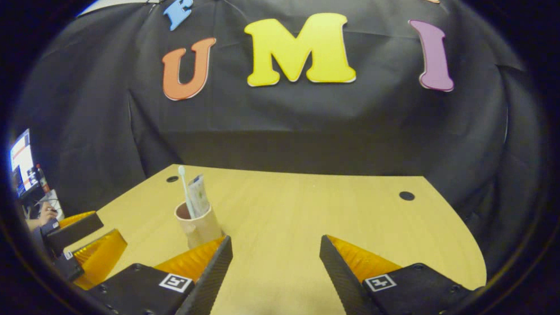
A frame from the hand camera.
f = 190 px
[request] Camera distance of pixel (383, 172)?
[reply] 0.584 metres.
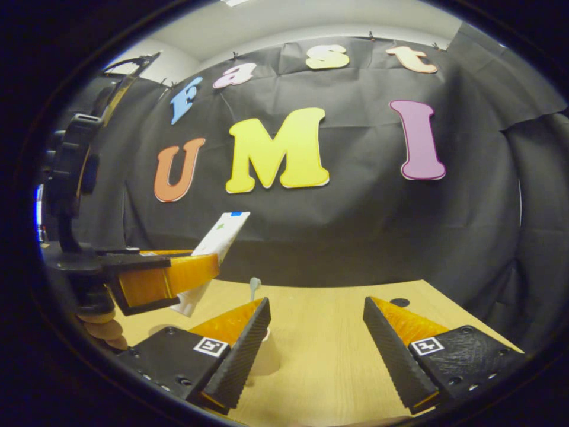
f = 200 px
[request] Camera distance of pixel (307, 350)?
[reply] 0.261 metres.
